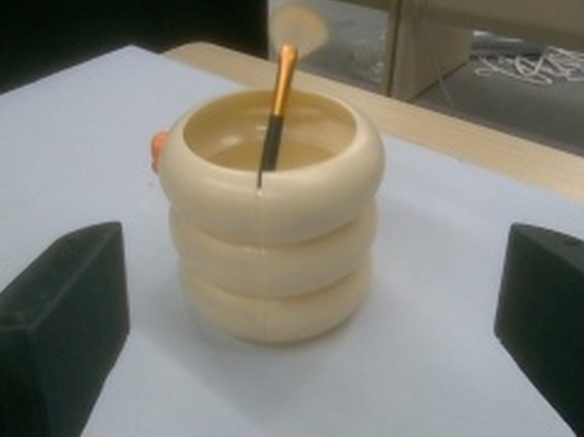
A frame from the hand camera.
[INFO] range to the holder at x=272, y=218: 21 cm.
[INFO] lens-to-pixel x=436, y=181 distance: 38 cm.
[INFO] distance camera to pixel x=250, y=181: 21 cm.
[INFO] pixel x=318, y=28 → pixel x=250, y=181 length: 11 cm.
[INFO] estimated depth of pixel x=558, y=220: 34 cm.
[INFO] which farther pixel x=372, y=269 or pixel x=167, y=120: Pixel x=167, y=120.
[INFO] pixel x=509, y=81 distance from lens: 205 cm.
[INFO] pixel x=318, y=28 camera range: 27 cm.
